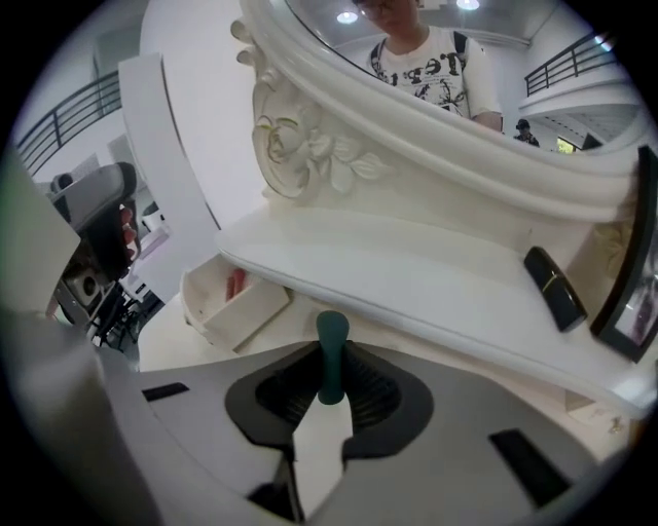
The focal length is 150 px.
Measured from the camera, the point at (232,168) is 16 inches away.
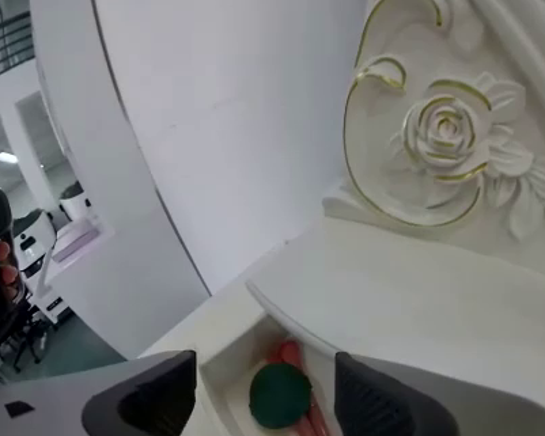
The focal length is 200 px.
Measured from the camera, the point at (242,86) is 12 inches away.
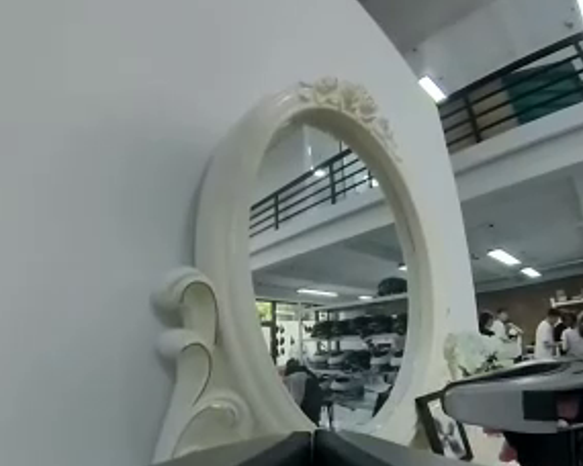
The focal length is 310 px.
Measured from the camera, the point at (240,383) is 12 inches away.
